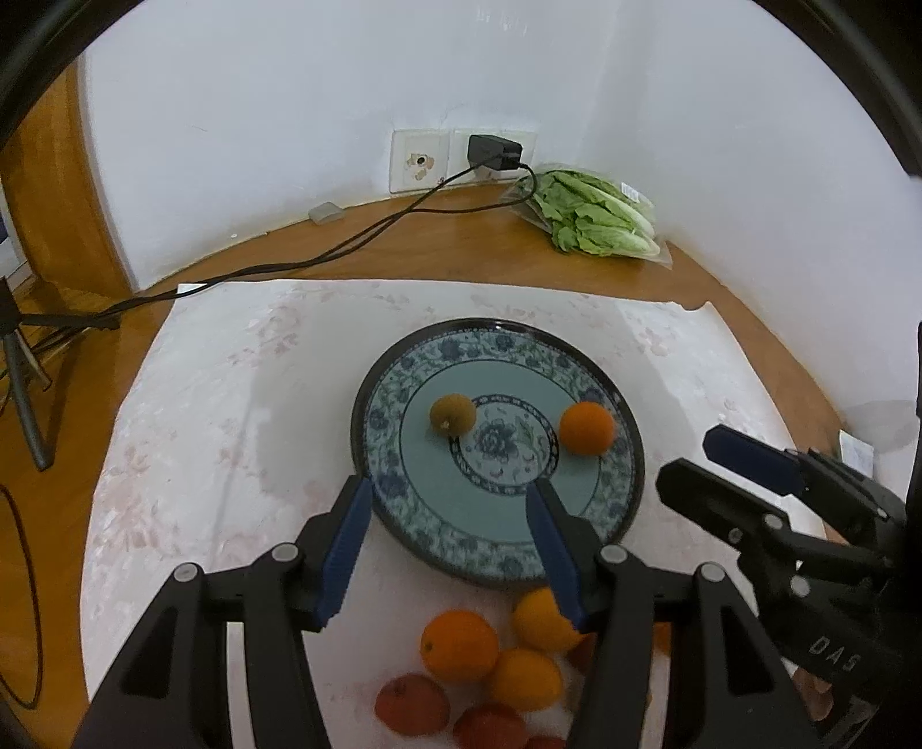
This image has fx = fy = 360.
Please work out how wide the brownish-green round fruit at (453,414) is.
26 millimeters.
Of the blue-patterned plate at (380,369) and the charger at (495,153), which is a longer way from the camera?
The charger.
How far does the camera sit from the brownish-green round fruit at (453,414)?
190 millimeters.
